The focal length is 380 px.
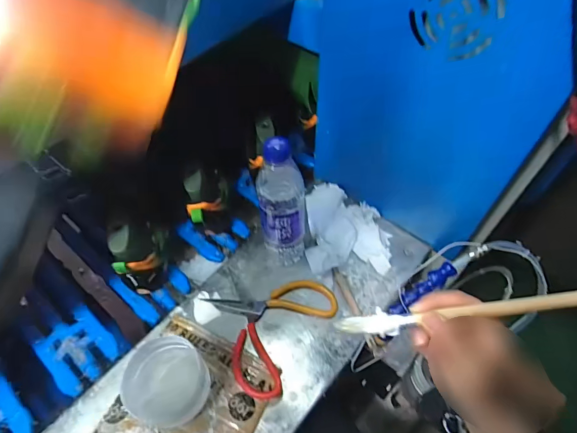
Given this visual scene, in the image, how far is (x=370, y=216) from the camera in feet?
2.17

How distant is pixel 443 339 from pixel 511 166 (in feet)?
0.82

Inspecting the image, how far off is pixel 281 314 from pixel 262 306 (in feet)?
0.10

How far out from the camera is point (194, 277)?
0.73 metres

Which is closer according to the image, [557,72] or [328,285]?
[557,72]

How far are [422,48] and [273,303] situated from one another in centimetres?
39.0

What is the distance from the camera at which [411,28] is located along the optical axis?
41.4cm

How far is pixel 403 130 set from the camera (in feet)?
1.80

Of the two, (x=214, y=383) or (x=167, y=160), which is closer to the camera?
(x=214, y=383)

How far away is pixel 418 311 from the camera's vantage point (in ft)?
1.01

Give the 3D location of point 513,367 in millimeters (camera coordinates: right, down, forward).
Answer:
(169, 114, 290)

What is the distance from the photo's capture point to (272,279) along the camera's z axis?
598 millimetres

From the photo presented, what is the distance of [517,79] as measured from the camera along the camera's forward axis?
0.39m

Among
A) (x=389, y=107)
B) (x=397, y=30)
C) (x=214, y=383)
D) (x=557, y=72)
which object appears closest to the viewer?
(x=557, y=72)

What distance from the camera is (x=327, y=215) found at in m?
0.67

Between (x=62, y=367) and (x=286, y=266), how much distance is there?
370 mm

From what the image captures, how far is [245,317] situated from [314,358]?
11.3 centimetres

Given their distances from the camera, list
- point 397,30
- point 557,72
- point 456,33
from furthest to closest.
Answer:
point 397,30 > point 456,33 > point 557,72

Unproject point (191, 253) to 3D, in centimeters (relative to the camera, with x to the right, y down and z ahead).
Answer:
(-19.7, 7.6, 75.3)

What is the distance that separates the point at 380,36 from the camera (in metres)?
0.45

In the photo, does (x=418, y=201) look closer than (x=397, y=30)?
No

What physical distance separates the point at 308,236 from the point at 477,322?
14.10 inches

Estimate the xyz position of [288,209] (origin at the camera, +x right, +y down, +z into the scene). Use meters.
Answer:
(-0.001, -0.010, 0.494)
